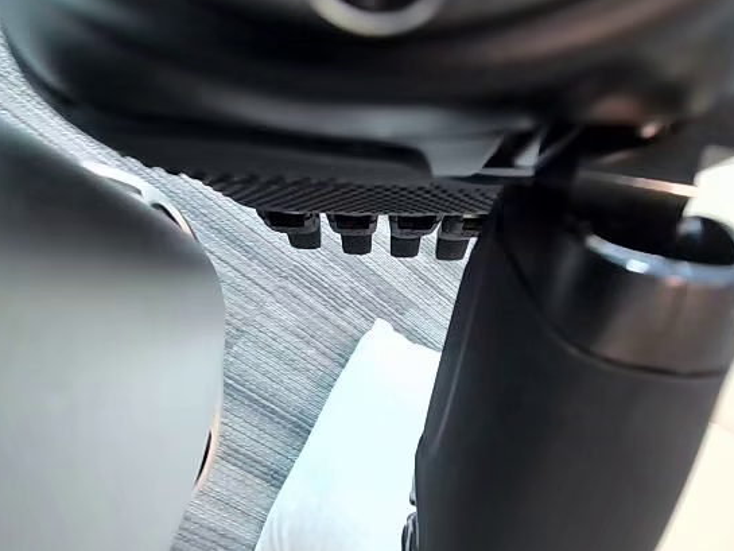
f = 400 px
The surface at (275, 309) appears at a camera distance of 23 inches.
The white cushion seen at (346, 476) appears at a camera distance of 17 inches.
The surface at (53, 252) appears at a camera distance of 4 inches.
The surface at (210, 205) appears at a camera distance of 22 inches.
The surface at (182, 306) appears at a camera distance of 5 inches.
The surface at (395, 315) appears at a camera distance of 26 inches.
